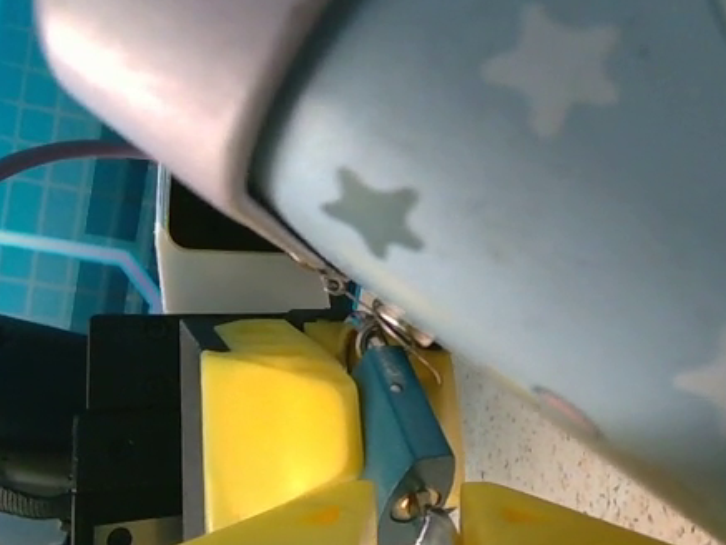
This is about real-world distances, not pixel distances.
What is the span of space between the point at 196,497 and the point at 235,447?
23 millimetres

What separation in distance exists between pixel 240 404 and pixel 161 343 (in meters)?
0.065

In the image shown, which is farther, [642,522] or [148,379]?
[642,522]

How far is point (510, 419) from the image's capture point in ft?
1.002

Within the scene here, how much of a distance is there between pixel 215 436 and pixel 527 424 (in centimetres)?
19.9

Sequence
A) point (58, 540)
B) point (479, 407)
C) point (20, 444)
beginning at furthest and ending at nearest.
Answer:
1. point (479, 407)
2. point (58, 540)
3. point (20, 444)

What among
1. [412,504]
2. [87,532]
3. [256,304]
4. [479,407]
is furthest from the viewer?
[479,407]

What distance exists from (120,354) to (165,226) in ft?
0.122

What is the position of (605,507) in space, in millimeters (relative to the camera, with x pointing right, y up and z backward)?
(85, -83, -222)

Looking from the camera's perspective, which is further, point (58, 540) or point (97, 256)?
point (97, 256)

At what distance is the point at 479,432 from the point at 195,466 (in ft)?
0.749

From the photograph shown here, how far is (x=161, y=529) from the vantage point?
0.571ft

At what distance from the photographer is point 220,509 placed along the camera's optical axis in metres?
0.119

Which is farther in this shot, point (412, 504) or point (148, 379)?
point (148, 379)

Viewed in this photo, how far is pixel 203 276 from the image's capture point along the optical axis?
0.625 feet

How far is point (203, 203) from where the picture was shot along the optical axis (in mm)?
186

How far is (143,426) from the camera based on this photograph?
0.172 m

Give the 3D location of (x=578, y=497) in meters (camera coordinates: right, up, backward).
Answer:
(0.081, -0.085, -0.239)

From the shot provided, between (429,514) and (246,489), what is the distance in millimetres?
34

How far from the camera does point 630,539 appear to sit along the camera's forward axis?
0.070 meters

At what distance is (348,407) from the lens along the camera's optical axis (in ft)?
0.363

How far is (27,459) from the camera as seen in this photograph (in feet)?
0.748

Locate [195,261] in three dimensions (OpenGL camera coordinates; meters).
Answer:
(-0.048, 0.003, -0.189)
